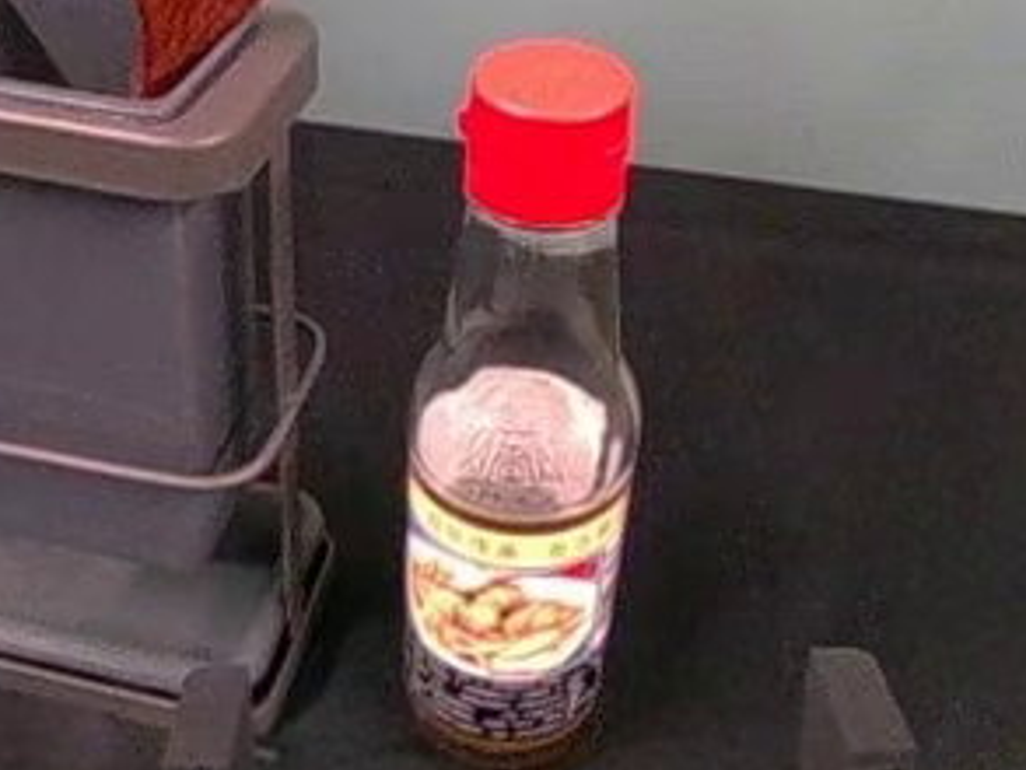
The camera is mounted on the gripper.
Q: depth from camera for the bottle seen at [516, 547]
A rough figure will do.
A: 27 cm
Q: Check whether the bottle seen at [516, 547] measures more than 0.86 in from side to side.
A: yes
